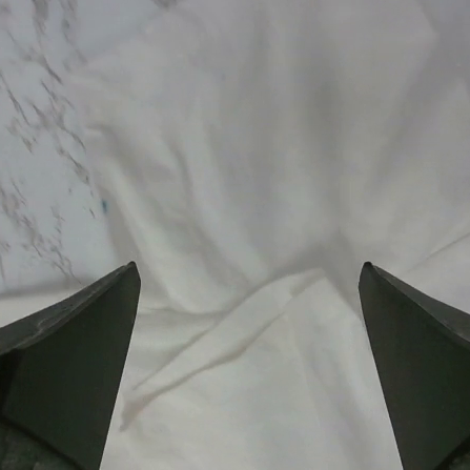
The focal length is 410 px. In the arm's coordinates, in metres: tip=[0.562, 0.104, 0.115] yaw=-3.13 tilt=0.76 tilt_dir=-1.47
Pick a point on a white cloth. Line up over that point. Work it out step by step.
White cloth: at (283, 128)
Spot straight below the gripper: (261, 238)
Offset right in the image ≈ 0.013 m
Offset up in the image ≈ 0.061 m
Image right, in the arm's axes = (cos(yaw), sin(yaw)) = (cos(-3.13), sin(-3.13)) = (-1.000, -0.012)
Image up, in the arm's axes = (-sin(yaw), cos(yaw)) = (0.012, -1.000)
Move = offset right × image right + offset up × image up = 0.013 × (-1.000, -0.012) + 0.061 × (0.012, -1.000) = (-0.012, -0.061) m
Goal = tip + move = (0.562, 0.104) + (-0.012, -0.061) = (0.550, 0.043) m
Length of the move = √((-0.012)² + (-0.061)²) = 0.062 m
Lined up before moving (within 0.02 m)? 0.062 ≥ 0.02, so no
